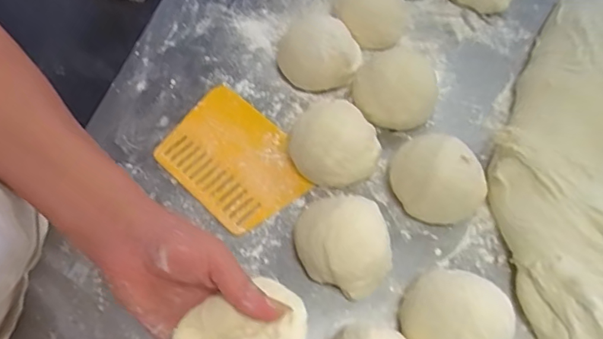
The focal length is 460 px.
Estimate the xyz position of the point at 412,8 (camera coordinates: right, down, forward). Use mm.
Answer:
(137, -199, 576)

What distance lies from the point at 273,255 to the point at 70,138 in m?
0.20

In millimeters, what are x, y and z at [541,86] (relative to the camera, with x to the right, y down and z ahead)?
(239, -82, 463)

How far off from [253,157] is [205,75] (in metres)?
0.12

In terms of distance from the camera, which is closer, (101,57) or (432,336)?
(432,336)

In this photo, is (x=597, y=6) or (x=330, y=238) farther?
(x=597, y=6)

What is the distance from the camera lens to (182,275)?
1.058 ft

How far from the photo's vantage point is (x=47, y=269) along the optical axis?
17.48 inches

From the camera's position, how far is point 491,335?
13.66 inches

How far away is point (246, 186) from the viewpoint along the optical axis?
47.2 centimetres

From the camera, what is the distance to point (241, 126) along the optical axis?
508 mm

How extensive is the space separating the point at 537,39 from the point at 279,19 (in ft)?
0.99

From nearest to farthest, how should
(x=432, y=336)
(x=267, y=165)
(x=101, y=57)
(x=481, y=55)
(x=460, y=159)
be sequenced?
(x=432, y=336), (x=460, y=159), (x=267, y=165), (x=481, y=55), (x=101, y=57)

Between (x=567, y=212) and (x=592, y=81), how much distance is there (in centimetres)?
13.9

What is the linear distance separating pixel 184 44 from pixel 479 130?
35.9 centimetres

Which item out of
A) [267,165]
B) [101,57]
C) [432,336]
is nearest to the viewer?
[432,336]

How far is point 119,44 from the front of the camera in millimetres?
1832

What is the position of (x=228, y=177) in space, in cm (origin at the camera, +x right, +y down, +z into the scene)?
(-7.6, 0.9, 47.8)

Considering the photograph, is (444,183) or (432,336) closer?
(432,336)

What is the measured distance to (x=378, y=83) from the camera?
0.48 metres

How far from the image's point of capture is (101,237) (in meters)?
0.32

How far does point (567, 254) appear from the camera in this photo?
1.268 feet

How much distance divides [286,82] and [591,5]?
13.84 inches
